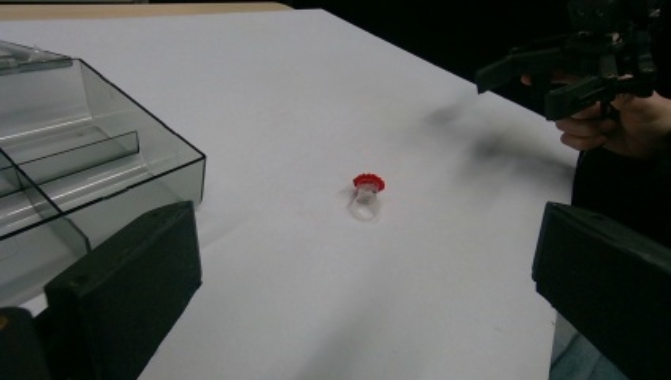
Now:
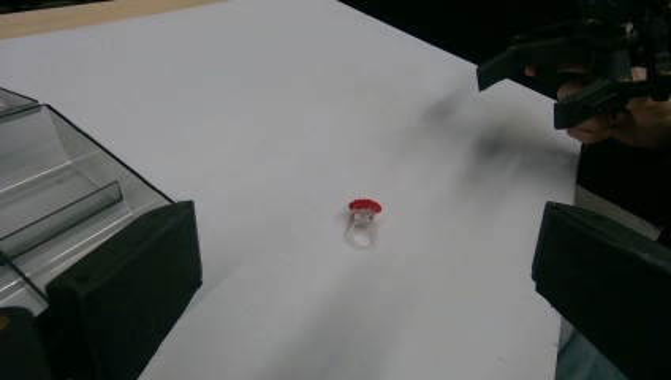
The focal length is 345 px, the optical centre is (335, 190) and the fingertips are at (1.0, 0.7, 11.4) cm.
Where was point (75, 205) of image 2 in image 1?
[92, 146]
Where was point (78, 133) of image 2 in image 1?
[106, 84]
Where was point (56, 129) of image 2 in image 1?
[84, 85]
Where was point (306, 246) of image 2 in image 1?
[310, 212]
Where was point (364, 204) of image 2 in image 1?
[369, 179]
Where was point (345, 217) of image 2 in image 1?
[349, 193]
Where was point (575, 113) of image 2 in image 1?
[565, 103]
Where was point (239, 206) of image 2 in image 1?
[248, 172]
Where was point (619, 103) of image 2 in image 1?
[606, 96]
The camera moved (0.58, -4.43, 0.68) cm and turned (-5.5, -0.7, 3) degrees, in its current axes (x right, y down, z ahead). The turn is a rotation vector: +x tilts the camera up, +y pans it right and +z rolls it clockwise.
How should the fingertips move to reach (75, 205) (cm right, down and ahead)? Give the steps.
Same point in image 1: (92, 146)
Lens distortion: small
Corrected for the turn = (92, 146) rotated by (5.5, 0.7, -3) degrees = (92, 125)
Disparity in y = 125 - 205 = -80 px
Pixels from centre = 125 - 190 = -65 px
Depth = (focal length × move down - pixels from centre × move ahead) / disparity = (345 × (-4.43) - (-65) × 0.68) / (-80) = (-1528.35 - (-44.2)) / (-80) = -1484.15 / (-80) = 18.6 cm
Right of the camera ≈ -14.2 cm
Down from the camera ≈ 0.8 cm
Offset = (right, down, depth) - fingertips = (-14.2, 0.8, 18.6) - (1.0, 0.7, 11.4) = (-15.2, 0.1, 7.2) cm
Between the fingers? no
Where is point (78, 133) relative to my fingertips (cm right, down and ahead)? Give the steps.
Same point in image 1: (106, 84)
Lens distortion: small
Corrected for the turn = (106, 84) rotated by (5.5, 0.7, -3) degrees = (98, 60)
Disparity in y = 60 - 133 = -73 px
Pixels from centre = 60 - 190 = -130 px
Depth = (focal length × move down - pixels from centre × move ahead) / disparity = (345 × (-4.43) - (-130) × 0.68) / (-73) = (-1528.35 - (-88.4)) / (-73) = -1439.95 / (-73) = 19.7 cm
Right of the camera ≈ -14.9 cm
Down from the camera ≈ -3.3 cm
Offset = (right, down, depth) - fingertips = (-14.9, -3.3, 19.7) - (1.0, 0.7, 11.4) = (-15.9, -4.0, 8.3) cm
Between the fingers? no
